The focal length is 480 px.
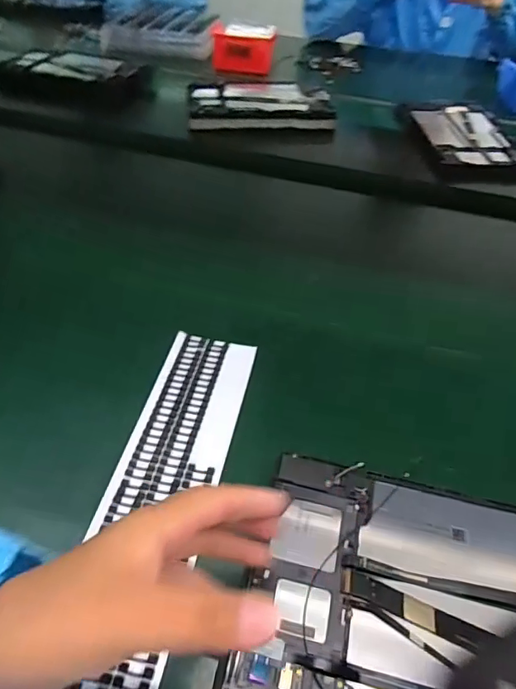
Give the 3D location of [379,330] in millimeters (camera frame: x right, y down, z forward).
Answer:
(234, -28, 926)

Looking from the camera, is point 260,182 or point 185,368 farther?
point 260,182

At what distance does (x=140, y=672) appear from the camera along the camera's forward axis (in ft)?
0.861

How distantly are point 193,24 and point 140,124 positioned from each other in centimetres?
29.9

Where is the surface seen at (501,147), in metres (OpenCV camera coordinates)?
(0.386, -0.311, 0.764)

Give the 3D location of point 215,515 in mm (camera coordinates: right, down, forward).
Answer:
(-18, 73, 206)

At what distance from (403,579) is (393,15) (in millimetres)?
1245

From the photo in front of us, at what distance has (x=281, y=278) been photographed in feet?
3.110

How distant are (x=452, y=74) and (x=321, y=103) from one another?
545mm

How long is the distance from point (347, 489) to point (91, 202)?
25.28 inches

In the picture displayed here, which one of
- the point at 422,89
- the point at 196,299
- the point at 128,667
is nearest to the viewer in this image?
the point at 128,667

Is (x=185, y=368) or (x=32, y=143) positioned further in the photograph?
(x=32, y=143)

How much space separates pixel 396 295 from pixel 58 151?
0.632 metres

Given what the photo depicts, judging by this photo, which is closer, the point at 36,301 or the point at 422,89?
the point at 36,301

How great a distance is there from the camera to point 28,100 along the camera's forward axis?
2.853 feet

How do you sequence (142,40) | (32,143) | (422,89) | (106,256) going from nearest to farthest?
(32,143) → (106,256) → (142,40) → (422,89)

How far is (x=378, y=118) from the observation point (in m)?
1.130

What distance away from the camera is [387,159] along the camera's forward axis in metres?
1.185

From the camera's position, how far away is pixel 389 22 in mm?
1134

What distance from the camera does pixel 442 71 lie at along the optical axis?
1.164 metres

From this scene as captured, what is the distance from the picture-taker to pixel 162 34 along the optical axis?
3.318ft

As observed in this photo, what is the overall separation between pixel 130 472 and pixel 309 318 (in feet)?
2.113

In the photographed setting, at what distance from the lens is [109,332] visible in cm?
83.2
